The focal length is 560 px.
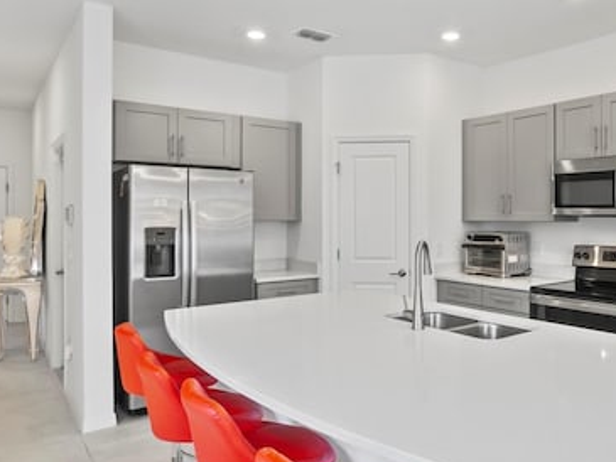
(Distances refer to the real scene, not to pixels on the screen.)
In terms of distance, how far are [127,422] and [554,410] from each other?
329 cm

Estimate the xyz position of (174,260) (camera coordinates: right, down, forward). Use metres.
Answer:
(-0.91, 0.21, 4.12)

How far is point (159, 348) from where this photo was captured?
13.3 feet

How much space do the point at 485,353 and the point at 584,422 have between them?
25.8 inches

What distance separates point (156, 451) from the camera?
3.42m

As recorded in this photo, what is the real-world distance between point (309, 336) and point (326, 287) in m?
2.45

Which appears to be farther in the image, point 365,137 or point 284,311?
point 365,137

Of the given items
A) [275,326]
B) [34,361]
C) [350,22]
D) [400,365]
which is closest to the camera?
[400,365]

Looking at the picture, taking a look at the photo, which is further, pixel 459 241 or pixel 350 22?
pixel 459 241

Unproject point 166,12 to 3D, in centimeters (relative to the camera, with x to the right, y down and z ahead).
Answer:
(-92, -146, 387)

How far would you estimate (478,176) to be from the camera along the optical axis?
449 centimetres

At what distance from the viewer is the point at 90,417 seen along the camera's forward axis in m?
3.80

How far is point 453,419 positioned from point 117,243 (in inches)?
131

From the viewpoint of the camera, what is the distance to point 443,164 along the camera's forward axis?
456cm

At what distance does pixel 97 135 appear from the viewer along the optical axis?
377 centimetres

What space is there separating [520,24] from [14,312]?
7.11 meters

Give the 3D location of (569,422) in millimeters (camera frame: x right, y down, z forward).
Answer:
(601, 443, 1209)

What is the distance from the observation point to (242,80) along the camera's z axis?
16.7ft

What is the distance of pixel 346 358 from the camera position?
1.88 metres

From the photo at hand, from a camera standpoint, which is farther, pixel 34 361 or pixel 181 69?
pixel 34 361

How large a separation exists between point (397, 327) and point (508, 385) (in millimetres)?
850

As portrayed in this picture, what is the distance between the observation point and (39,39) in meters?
4.57

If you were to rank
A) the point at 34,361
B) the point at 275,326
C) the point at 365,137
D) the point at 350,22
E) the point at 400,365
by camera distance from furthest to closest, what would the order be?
the point at 34,361, the point at 365,137, the point at 350,22, the point at 275,326, the point at 400,365
